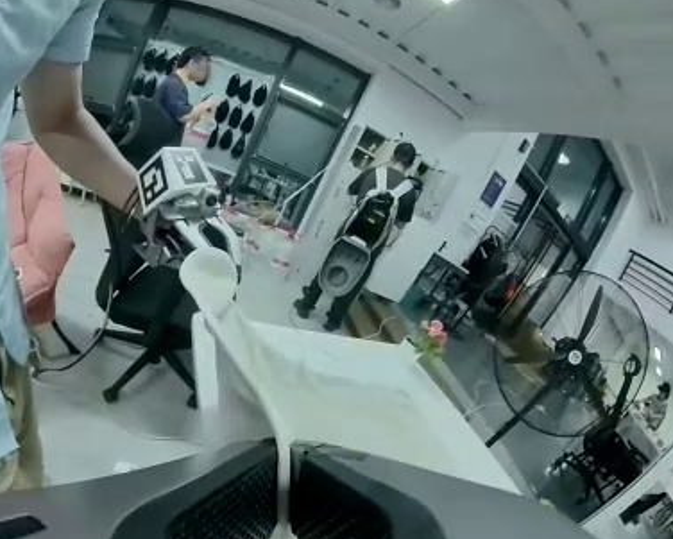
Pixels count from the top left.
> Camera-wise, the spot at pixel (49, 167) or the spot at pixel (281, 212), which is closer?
spot at pixel (49, 167)
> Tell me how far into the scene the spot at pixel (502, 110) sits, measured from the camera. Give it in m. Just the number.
2.66
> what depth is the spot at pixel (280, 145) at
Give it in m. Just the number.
3.14
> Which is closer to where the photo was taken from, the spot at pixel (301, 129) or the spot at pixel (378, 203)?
spot at pixel (378, 203)
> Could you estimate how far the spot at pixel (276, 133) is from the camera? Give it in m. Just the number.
3.08
